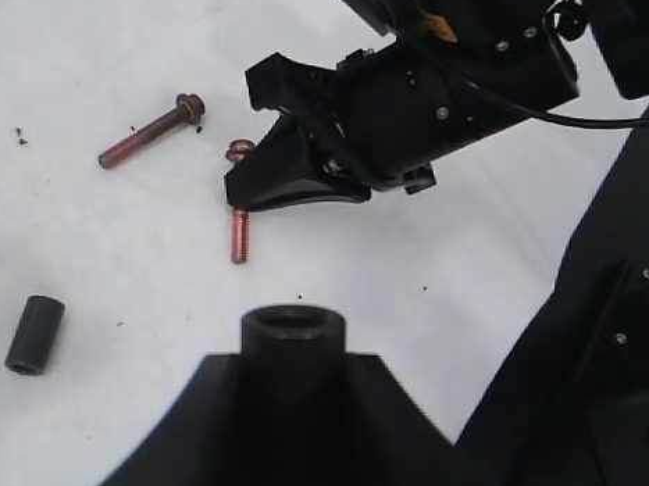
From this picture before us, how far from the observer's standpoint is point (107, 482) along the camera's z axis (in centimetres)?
7.8

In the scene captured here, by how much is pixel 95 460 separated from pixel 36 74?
0.701ft

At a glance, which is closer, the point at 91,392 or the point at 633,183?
the point at 91,392

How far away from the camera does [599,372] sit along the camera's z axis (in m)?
0.47

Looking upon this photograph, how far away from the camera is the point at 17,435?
0.30 m

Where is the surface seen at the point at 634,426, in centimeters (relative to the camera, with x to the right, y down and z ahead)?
(19.8, 11.8, 46.2)

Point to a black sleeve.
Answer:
(292,449)

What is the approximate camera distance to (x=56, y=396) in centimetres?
31.4

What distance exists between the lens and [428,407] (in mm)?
403

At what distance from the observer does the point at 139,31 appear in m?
0.42

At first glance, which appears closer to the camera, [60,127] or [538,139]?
[60,127]

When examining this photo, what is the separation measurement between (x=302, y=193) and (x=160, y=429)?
0.837 ft

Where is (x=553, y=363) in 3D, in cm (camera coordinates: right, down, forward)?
(14.8, 7.8, 46.1)

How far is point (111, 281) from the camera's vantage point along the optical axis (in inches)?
13.73

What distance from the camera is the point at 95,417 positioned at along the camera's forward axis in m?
0.32

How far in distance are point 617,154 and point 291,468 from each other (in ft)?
1.84

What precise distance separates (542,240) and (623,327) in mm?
77

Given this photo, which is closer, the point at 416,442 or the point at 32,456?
the point at 416,442
